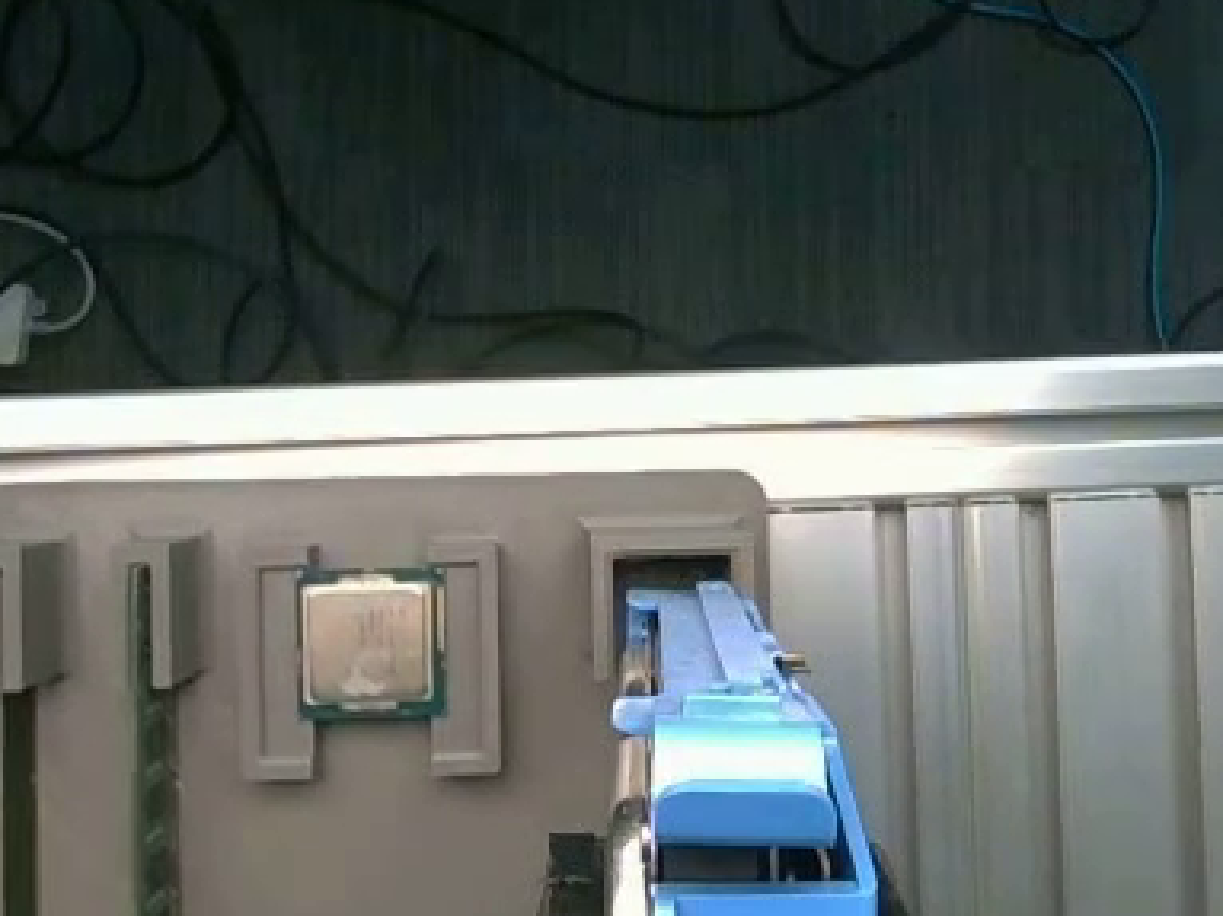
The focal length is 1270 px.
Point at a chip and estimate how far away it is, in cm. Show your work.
Pixel: (372, 627)
Edges: (372, 572), (372, 716)
Span in the image = 716 - 572 = 144 px
Actual span ~ 3.6 cm
Distance = focal length * actual span / span in the image = 1270 * 3.6 / 144 = 31.8 cm
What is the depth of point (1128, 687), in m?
0.340
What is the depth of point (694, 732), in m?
0.132
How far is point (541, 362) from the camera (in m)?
1.135
